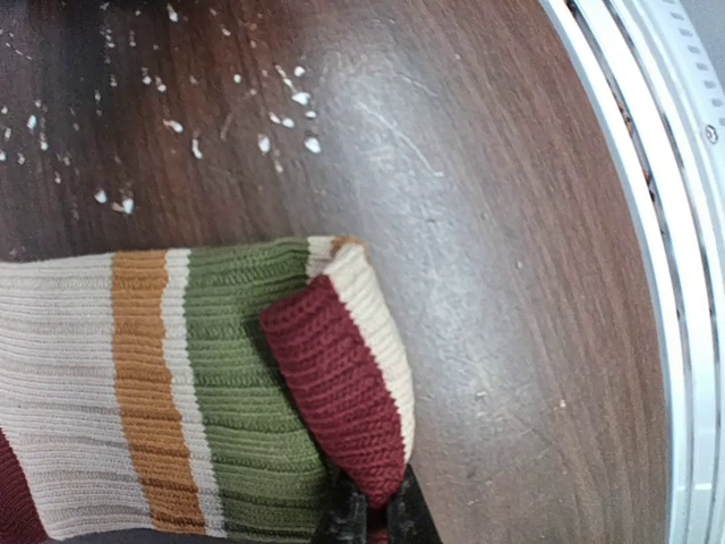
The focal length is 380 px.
| depth order the surface at column 380, row 253 vs the surface at column 158, row 337 - farther | the surface at column 380, row 253 |
| camera range to the surface at column 466, row 432 | 106 millimeters |
| depth at the surface at column 502, row 450 | 109 millimeters |
| camera range to the surface at column 248, row 432 | 80 millimeters |
| the surface at column 230, row 407 distance from viewpoint | 80 millimeters |
| depth to the surface at column 74, row 391 | 76 millimeters |
